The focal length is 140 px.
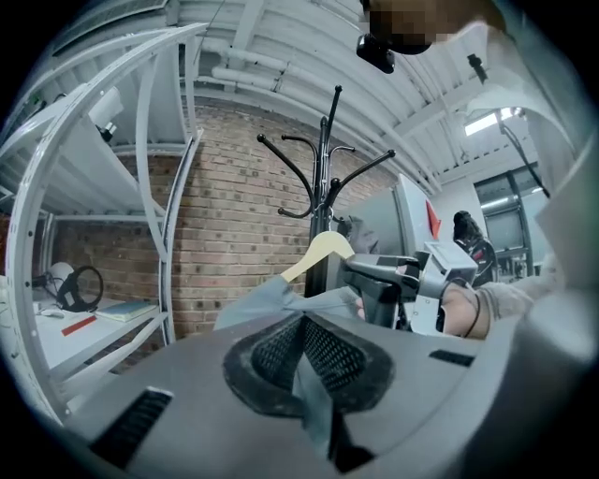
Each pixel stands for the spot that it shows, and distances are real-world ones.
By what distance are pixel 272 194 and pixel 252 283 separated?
55.6cm

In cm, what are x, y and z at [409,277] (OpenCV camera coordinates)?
(14.4, 5.0, 16.0)

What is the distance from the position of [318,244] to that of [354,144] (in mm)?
1717

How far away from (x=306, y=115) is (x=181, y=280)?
163.6cm

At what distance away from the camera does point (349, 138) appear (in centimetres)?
133.9

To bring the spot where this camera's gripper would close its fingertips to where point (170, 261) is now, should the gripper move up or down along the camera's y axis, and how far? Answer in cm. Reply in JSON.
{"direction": "down", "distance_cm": 4.1}

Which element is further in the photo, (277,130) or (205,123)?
(277,130)

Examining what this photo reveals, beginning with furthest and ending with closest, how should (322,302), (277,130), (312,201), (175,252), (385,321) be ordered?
(277,130)
(175,252)
(312,201)
(322,302)
(385,321)

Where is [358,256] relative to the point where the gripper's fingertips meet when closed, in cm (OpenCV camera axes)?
(8.3, -2.7, 10.7)

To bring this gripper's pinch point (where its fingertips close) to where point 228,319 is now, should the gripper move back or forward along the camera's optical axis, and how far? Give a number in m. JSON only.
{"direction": "forward", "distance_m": 0.087}

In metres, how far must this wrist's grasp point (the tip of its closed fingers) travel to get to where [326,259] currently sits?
0.252

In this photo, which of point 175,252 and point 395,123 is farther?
point 395,123

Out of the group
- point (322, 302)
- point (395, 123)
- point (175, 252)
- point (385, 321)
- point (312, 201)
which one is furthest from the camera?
point (395, 123)

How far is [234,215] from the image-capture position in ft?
2.433

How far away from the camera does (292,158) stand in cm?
100.2

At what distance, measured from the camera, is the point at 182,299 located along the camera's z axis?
0.554m

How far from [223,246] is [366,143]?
1760 mm

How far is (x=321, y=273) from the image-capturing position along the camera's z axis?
350 millimetres

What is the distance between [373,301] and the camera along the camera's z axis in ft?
0.654

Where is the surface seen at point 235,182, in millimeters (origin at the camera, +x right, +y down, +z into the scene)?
(-400, -347, 769)

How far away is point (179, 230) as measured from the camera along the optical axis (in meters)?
0.596

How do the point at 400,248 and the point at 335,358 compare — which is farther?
the point at 400,248

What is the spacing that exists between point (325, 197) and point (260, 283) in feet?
1.955

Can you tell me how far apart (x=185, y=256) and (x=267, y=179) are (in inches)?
26.21

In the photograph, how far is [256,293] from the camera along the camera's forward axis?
0.734 ft

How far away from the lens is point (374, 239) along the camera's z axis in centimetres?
38.6

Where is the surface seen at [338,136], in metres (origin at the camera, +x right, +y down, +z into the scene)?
(0.405, -1.167, 1.339)
